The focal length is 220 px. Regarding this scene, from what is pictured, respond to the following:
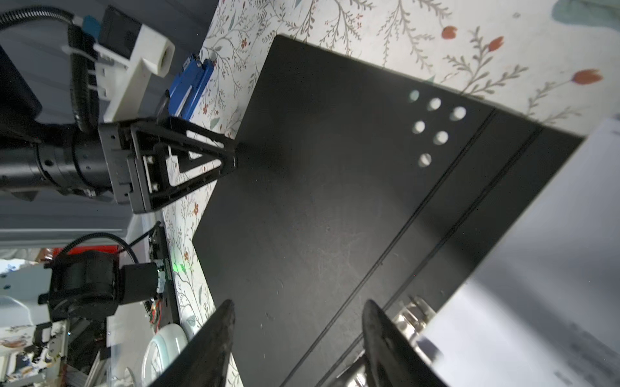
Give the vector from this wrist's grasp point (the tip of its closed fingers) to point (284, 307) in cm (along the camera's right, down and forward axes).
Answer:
(-1.3, 5.3, 10.9)

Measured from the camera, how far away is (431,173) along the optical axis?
134 mm

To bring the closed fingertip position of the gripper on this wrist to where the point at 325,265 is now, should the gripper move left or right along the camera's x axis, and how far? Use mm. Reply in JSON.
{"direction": "right", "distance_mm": 23}

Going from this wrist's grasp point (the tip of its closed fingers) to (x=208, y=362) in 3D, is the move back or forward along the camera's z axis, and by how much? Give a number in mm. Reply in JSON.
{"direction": "back", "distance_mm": 26}

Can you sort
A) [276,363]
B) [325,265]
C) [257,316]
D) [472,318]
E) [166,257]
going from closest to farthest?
[472,318] → [325,265] → [276,363] → [257,316] → [166,257]

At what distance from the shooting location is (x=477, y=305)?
0.112 meters

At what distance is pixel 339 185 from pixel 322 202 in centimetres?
2.1

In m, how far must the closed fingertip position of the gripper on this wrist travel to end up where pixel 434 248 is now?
0.090

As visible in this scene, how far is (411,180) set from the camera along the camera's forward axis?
14.1 cm

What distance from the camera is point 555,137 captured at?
10.1cm

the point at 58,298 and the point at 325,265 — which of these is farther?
the point at 58,298

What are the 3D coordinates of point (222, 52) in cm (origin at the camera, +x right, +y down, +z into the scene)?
(-12.4, -21.0, 35.7)

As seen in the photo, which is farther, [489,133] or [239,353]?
[239,353]

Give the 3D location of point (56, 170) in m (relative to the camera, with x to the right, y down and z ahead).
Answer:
(-0.206, -0.015, 0.184)

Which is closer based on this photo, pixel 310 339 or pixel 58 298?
pixel 310 339

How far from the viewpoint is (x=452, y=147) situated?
0.128 meters

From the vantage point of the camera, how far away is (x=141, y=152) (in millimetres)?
162

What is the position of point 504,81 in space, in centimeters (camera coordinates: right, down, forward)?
(11.1, -5.4, 11.7)

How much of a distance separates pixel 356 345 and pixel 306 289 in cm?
5.4

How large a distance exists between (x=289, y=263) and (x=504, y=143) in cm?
17.3

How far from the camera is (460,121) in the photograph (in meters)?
0.127

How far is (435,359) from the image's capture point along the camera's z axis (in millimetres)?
121

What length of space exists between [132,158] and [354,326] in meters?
0.199

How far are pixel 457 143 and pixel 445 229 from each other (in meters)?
0.047

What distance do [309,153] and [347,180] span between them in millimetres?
49

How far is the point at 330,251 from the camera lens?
0.577 feet

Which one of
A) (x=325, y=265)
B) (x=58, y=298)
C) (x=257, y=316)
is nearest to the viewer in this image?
(x=325, y=265)
